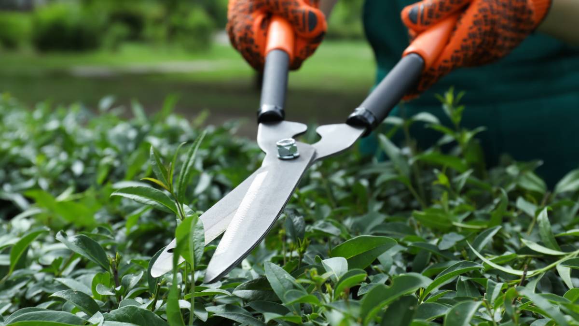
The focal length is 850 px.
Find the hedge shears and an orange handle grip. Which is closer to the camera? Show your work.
Hedge shears: at (292, 153), depth ≈ 93.9 cm
Orange handle grip: at (432, 41), depth ≈ 106.5 cm
Comparison: 93.9 < 106.5
Closer: hedge shears
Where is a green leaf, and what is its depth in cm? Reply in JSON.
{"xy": [43, 317], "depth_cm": 76.9}
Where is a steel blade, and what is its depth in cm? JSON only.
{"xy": [258, 211], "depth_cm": 83.5}
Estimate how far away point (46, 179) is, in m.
1.328
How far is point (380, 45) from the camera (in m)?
1.465
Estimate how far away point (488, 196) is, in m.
1.130
